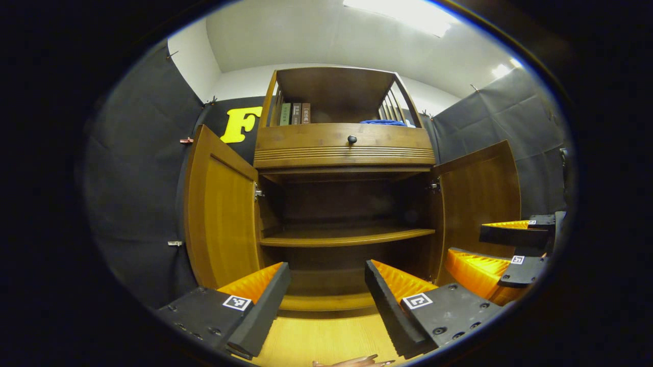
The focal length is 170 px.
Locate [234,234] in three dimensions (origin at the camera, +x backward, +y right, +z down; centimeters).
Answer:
(-26.5, -17.3, 10.8)

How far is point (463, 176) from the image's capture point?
0.320 meters

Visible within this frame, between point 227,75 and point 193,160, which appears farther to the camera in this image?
point 227,75

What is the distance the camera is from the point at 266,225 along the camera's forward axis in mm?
488

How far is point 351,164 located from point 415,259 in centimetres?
50.6

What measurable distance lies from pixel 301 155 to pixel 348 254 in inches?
23.01

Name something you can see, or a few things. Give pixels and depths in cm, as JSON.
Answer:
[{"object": "wooden shoe cabinet", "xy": [344, 153], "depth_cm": 44.3}]

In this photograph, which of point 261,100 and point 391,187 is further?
point 261,100

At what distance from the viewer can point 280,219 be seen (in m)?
0.691

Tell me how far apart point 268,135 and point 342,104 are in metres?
0.620

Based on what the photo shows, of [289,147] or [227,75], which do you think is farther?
[227,75]

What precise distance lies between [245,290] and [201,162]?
0.582 feet

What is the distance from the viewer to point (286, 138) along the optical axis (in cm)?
45.3

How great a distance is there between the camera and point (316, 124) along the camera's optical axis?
0.464 meters

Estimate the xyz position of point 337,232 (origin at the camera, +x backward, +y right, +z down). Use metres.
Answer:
(-0.569, 0.047, 0.199)

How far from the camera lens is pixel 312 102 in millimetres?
846

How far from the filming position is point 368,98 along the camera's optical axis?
2.655 ft

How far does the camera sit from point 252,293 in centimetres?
8.0
